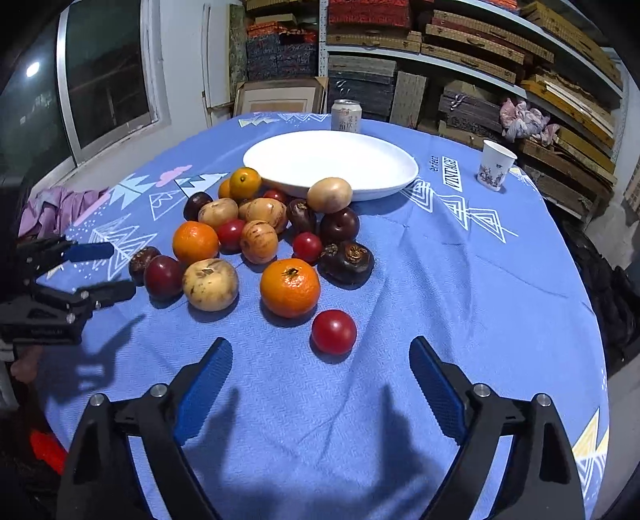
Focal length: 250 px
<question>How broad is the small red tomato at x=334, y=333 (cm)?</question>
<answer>3 cm</answer>
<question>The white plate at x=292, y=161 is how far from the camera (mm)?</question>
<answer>375 mm</answer>
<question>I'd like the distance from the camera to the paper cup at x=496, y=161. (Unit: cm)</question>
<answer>33 cm</answer>
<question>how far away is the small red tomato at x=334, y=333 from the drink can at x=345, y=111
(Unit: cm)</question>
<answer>47 cm</answer>
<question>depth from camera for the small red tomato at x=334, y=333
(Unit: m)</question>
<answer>0.16 m</answer>
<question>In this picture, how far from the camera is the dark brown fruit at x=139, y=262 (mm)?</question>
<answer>199 mm</answer>
